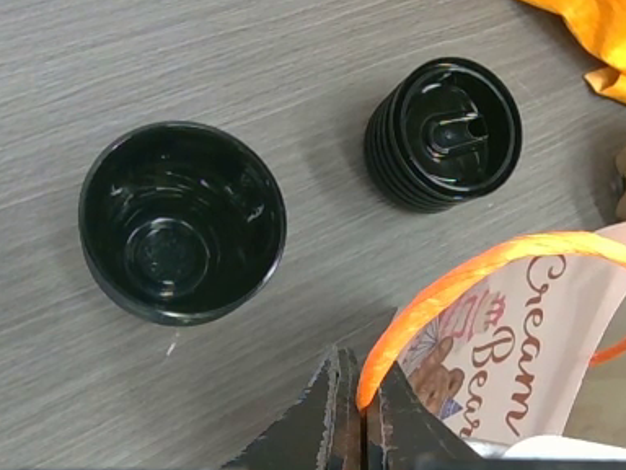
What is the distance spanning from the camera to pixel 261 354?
40.7 cm

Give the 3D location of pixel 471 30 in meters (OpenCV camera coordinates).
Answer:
(0.128, -0.163, 0.515)

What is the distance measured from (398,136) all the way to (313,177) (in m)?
0.078

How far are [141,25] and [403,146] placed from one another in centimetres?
18.9

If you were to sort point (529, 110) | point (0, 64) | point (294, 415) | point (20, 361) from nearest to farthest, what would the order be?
point (294, 415) < point (20, 361) < point (0, 64) < point (529, 110)

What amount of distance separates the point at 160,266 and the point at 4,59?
15.9cm

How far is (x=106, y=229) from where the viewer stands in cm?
31.9

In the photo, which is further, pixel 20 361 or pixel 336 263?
pixel 336 263

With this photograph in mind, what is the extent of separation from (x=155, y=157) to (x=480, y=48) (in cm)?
31.0

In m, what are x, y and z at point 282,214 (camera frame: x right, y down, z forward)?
(-0.013, -0.009, 0.303)

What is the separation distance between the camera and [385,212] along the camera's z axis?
456 mm

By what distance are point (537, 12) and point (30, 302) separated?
44.9 cm

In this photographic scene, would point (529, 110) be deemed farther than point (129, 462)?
Yes

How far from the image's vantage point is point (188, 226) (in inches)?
14.70

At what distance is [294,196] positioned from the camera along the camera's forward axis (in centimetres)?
43.8

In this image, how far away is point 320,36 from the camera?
0.473 metres

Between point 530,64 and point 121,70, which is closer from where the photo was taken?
point 121,70

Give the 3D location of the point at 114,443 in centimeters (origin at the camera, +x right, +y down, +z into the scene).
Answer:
(-11.4, 12.0, 37.1)

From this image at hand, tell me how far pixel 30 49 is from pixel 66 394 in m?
0.207

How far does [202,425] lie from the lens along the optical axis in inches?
15.24

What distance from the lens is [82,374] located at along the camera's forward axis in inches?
14.78

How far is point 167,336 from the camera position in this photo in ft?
1.292

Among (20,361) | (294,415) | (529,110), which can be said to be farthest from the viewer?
(529,110)
